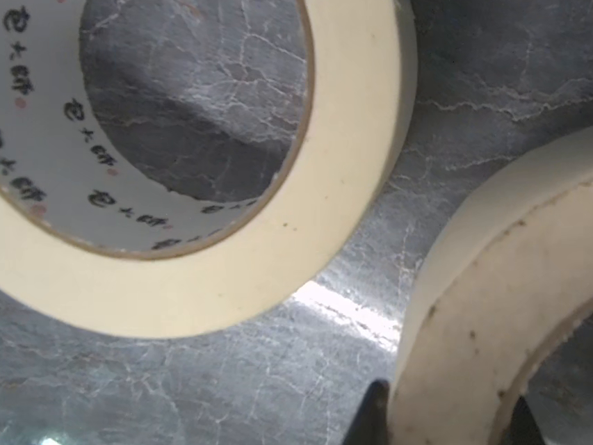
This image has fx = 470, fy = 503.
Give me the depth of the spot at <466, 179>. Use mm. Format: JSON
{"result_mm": 124}

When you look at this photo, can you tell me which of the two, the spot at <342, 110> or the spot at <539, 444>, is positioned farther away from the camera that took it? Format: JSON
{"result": "spot at <342, 110>"}

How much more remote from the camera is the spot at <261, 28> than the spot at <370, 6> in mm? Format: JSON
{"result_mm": 43}

